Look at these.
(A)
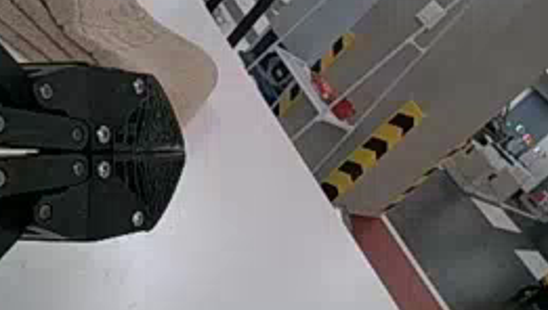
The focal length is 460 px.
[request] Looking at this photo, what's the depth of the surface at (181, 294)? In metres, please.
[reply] 0.34 m.
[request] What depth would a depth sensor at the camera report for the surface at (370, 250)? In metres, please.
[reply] 2.73 m.
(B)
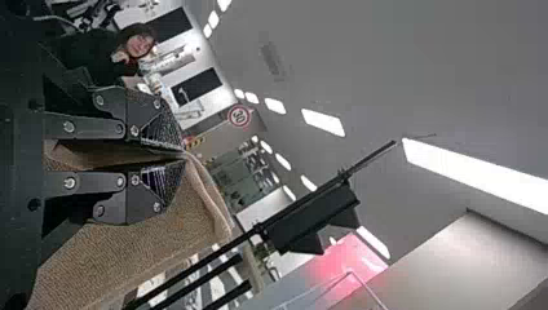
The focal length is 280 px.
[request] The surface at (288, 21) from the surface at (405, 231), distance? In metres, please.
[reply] 3.26 m.
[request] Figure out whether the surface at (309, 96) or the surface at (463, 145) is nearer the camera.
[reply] The surface at (463, 145).
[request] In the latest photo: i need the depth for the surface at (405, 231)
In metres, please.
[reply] 3.71 m.
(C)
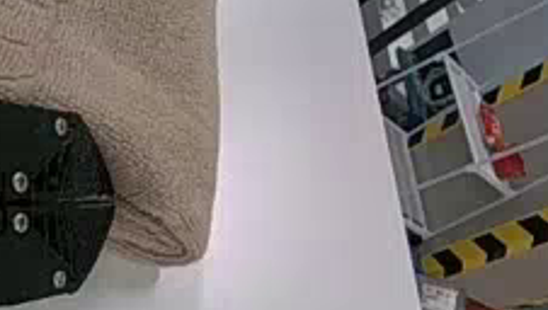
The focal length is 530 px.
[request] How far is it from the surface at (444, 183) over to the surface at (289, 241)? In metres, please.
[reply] 2.07 m.
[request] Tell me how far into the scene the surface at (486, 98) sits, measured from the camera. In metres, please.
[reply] 2.31 m.
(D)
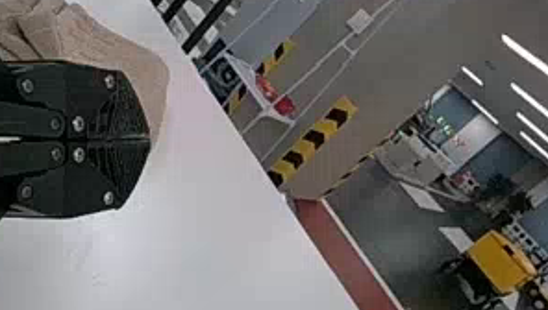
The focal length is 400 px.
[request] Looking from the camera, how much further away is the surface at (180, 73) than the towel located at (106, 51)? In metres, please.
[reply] 0.22 m.
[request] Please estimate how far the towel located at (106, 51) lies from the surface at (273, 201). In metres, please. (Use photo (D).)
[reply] 0.30 m.
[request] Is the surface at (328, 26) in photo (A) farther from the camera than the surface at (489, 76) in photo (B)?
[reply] Yes.
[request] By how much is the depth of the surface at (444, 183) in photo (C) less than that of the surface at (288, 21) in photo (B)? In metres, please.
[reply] 1.61 m.
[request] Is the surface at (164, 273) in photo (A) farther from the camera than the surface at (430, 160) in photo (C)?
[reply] No.
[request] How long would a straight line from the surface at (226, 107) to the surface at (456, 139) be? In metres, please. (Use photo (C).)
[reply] 2.15 m.
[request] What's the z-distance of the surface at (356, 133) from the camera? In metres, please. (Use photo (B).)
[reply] 3.78 m.
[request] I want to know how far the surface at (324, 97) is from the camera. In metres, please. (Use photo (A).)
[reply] 2.33 m.
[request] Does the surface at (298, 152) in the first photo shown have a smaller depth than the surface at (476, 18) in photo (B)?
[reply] No.
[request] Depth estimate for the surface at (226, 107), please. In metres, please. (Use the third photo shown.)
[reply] 0.33 m.
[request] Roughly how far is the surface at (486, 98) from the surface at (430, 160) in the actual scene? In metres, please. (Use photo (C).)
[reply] 0.36 m.
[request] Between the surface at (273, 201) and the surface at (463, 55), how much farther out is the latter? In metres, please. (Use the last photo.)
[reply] 2.00 m.
